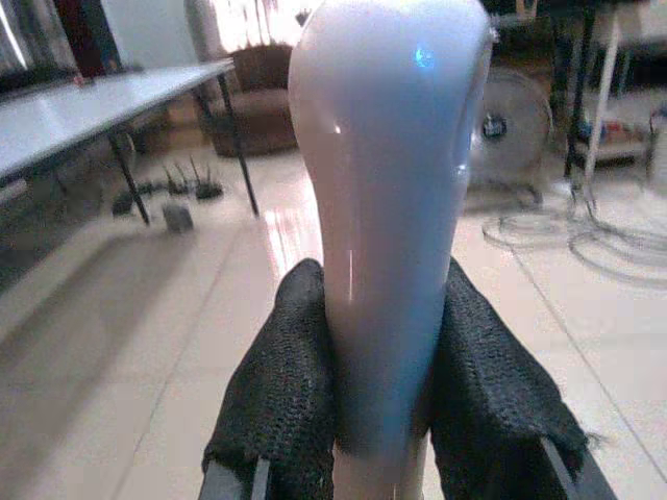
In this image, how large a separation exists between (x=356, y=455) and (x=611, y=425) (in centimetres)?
100.1

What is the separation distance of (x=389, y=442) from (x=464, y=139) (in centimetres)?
5.3

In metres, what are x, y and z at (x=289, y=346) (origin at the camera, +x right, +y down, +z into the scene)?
(-0.007, 0.015, 0.065)

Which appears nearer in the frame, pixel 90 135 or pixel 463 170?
pixel 463 170

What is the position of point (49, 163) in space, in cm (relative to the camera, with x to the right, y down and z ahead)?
(-50.9, -15.2, 74.3)

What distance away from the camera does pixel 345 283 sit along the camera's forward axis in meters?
0.063

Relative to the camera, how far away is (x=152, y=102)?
1.058 meters

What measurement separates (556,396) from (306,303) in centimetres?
4.2

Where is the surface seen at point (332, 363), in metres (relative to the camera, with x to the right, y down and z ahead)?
(-0.001, 0.019, 0.070)

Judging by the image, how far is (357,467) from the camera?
0.079 metres

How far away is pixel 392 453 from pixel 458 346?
2.5 centimetres

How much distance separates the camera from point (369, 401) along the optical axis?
0.071 meters

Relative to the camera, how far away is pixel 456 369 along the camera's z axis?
67mm

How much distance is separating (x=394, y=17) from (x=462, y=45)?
11mm

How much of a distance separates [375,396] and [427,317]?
0.016 metres

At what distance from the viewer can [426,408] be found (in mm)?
75

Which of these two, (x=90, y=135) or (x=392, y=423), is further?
(x=90, y=135)

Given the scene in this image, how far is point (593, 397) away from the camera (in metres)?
0.906

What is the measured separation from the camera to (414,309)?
2.53 inches

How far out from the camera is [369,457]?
3.04 inches
